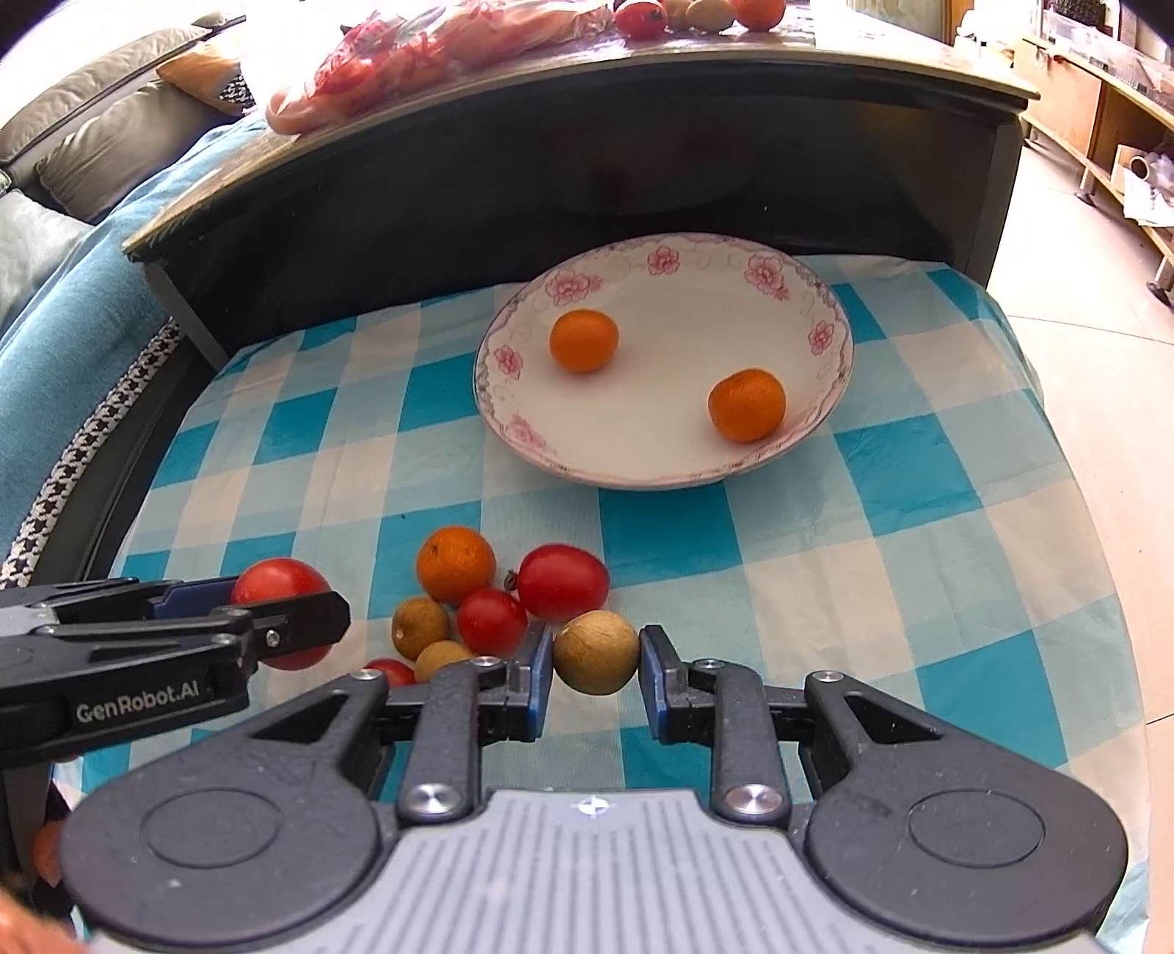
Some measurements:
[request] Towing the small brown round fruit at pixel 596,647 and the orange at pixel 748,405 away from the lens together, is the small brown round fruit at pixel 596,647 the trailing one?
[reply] yes
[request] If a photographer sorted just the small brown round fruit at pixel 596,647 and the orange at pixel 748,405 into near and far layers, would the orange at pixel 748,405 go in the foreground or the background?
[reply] the background
